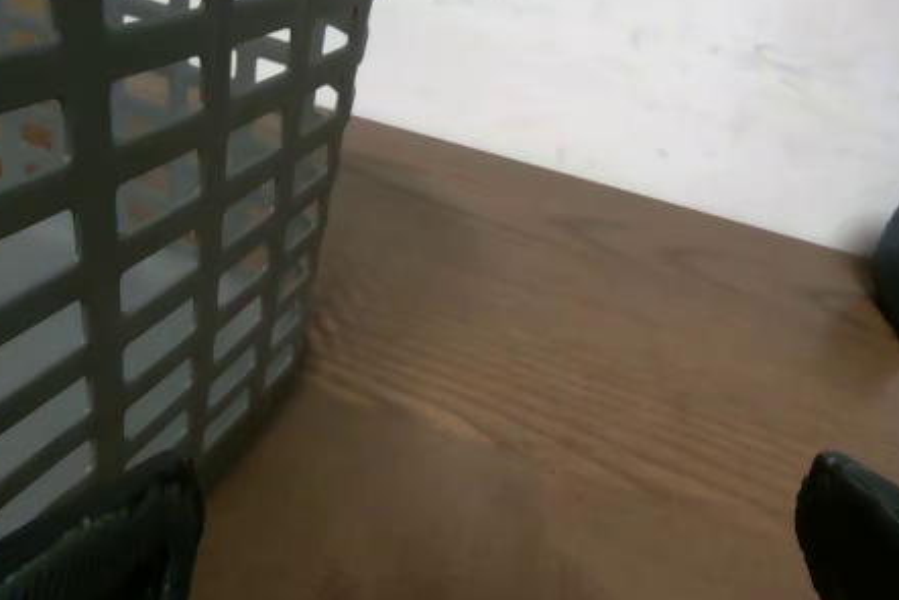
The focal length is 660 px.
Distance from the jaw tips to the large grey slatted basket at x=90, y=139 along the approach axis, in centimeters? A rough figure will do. Around 5 centimeters
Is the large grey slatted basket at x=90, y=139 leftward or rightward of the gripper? Left
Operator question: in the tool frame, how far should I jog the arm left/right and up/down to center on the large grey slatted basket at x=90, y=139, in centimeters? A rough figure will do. Left 8 centimeters, up 4 centimeters
